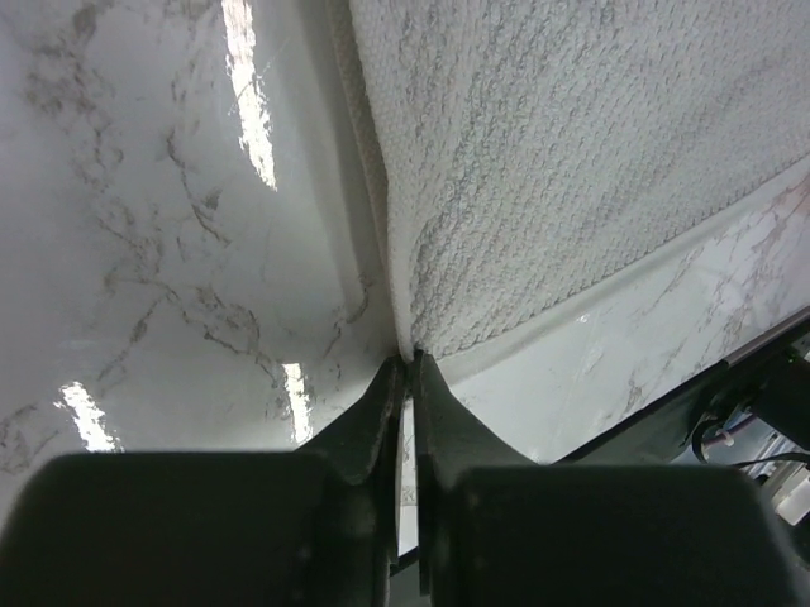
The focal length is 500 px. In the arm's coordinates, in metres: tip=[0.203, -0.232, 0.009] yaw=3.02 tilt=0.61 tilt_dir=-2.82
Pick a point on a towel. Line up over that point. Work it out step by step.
Towel: pixel (544, 139)
Spot straight below the gripper: (406, 367)
Gap right in the picture ≈ 0.046 m
Gap up in the picture ≈ 0.060 m
Picture right, in the arm's axes = (cos(yaw), sin(yaw)) = (cos(3.02), sin(3.02)) = (-0.993, 0.121)
Picture up, in the arm's axes = (-sin(yaw), cos(yaw)) = (-0.121, -0.993)
Move = gap right · picture right + gap up · picture up = 0.046 · (-0.993, 0.121) + 0.060 · (-0.121, -0.993) = (-0.053, -0.054) m
Target = tip + move = (0.203, -0.232) + (-0.053, -0.054) = (0.150, -0.286) m
Length of the move = √((-0.053)² + (-0.054)²) = 0.076 m
Lined up before the move (within 0.02 m)? 0.076 ≥ 0.02, so no
